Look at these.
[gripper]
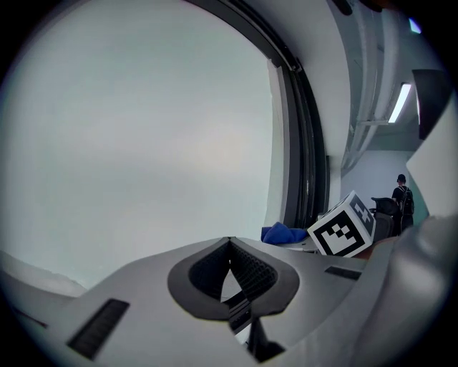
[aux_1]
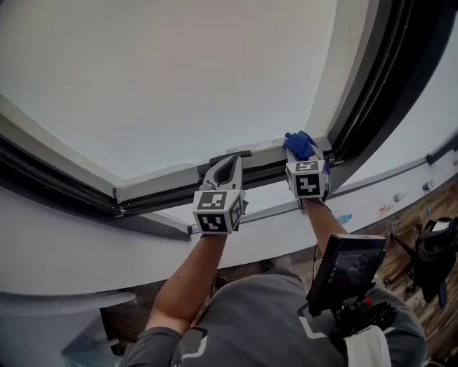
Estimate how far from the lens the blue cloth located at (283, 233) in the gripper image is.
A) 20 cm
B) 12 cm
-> A
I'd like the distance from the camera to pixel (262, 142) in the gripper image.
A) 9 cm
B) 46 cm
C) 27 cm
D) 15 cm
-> C
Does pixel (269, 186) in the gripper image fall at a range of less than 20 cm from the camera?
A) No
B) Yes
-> A
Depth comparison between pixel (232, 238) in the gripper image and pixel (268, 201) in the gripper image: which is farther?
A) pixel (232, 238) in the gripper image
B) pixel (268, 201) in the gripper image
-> B
